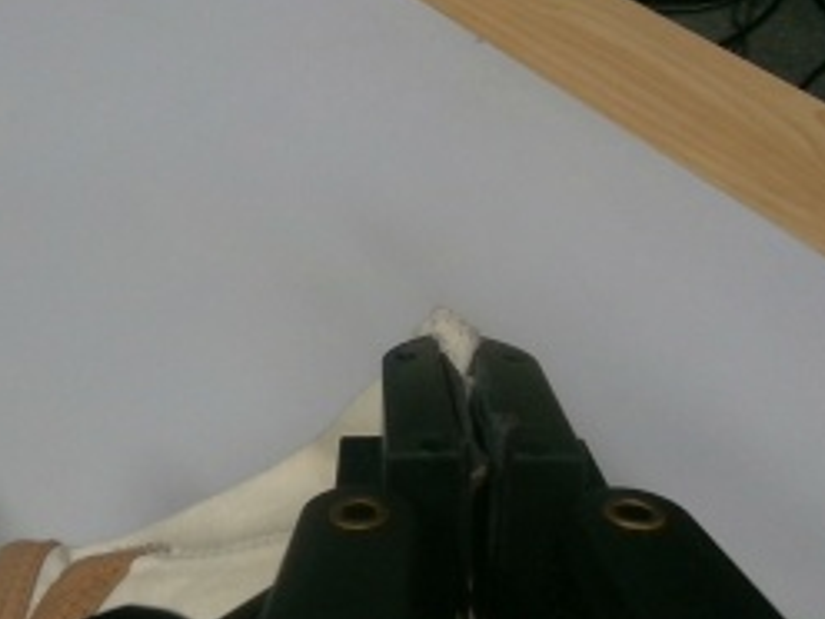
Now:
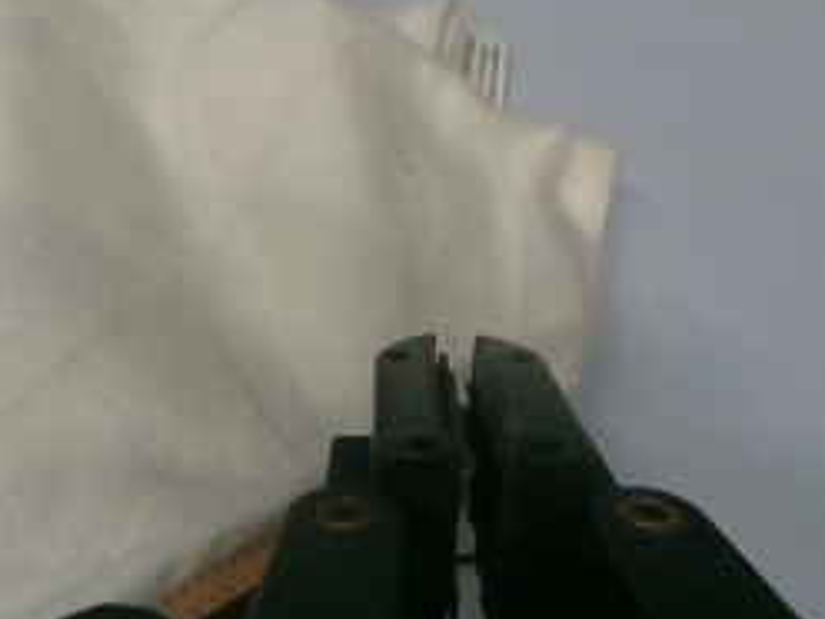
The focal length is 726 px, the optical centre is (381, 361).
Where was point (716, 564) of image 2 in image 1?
on the gripper
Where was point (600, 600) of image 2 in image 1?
on the gripper
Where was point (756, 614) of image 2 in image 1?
on the gripper
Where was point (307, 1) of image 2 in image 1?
out of view
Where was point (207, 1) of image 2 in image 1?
out of view
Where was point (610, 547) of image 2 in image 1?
on the gripper
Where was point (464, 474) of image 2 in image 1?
on the gripper
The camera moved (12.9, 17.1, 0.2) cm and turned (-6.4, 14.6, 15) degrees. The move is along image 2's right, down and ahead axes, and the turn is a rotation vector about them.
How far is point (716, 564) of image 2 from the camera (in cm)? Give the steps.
Same point in image 1: it moves with the camera, so can't triangulate
Estimated depth: about 6.4 cm
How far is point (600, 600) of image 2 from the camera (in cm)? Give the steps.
Same point in image 1: it moves with the camera, so can't triangulate
Estimated depth: about 6.8 cm
